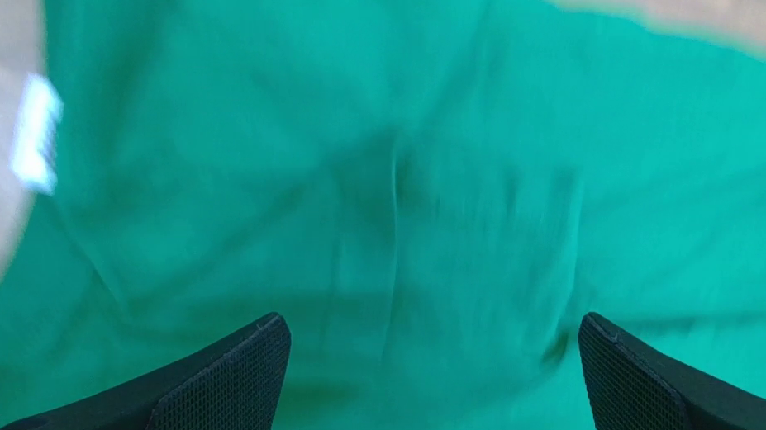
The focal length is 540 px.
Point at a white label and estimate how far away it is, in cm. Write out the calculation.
Pixel: (41, 103)
Edges: (32, 189), (41, 76)
Apparent span = √((41 - 32)² + (189 - 76)²) = 113 px
True span ≈ 3.7 cm
Depth = focal length · true span / apparent span = 540 · 3.7 / 113 = 17.7 cm
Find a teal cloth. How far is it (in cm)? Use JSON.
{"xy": [405, 157], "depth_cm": 20.7}
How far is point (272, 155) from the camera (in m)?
0.19
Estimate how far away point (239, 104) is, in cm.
18.8
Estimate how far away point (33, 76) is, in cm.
17.1
